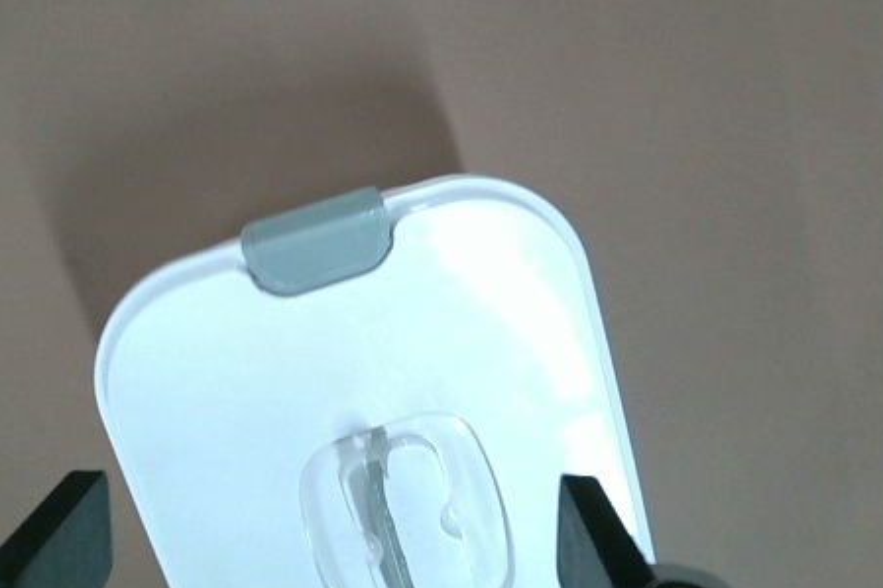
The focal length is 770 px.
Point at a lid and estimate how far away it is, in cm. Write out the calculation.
Pixel: (351, 396)
Edge pixels: (139, 509), (618, 398)
Size in the image = √((618 - 139)² + (509 - 398)²) = 492 px
True size ≈ 23.8 cm
Distance = focal length × true size / size in the image = 770 × 23.8 / 492 = 37.2 cm
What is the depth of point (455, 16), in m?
0.475
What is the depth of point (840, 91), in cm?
52.1
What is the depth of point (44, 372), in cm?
48.5
